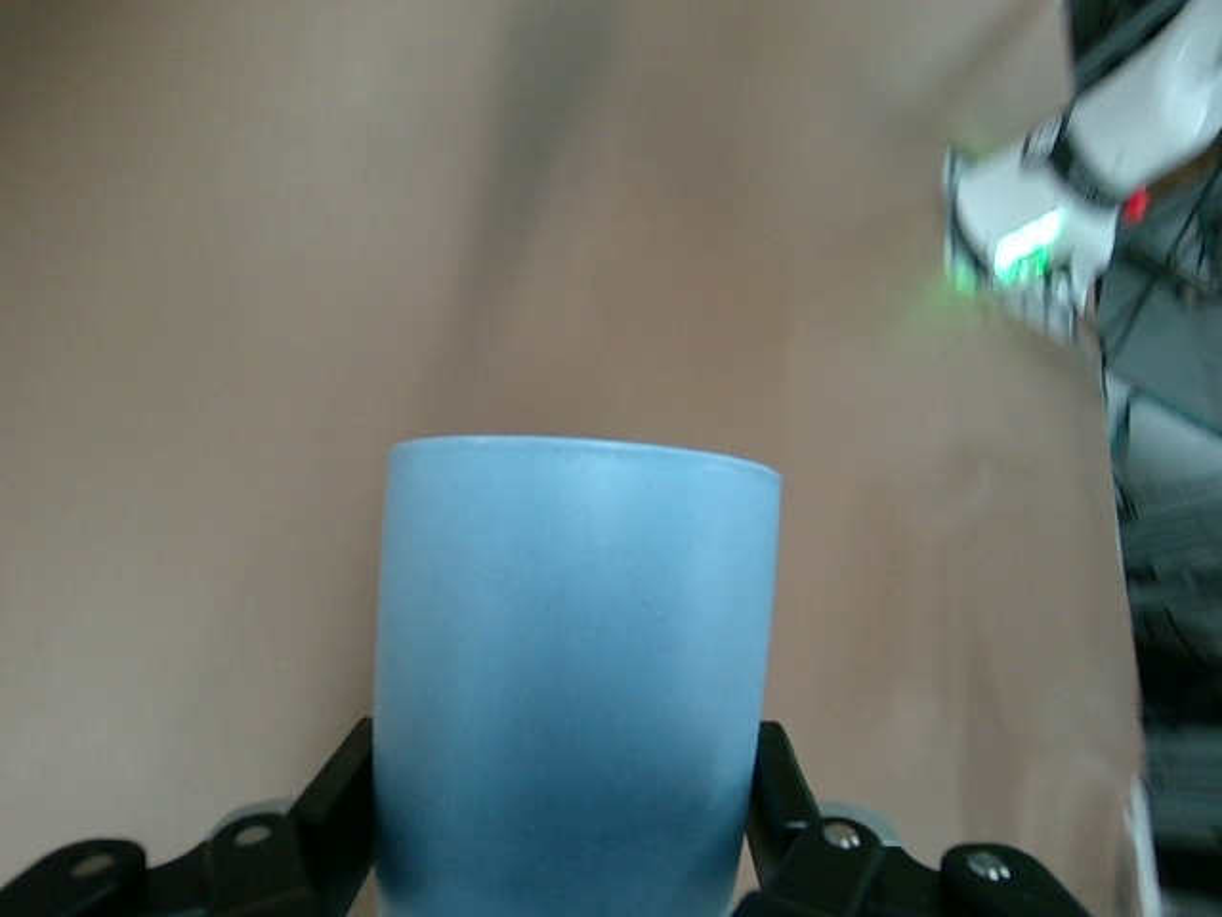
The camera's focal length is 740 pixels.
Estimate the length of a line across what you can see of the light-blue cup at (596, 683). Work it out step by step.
True span ≈ 6.6 cm
Opposite edges: (377, 672), (762, 693)
Span in the image = √((762 − 377)² + (693 − 672)²) = 386 px
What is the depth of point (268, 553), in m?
0.449
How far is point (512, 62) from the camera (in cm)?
66.2
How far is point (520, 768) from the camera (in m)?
0.107
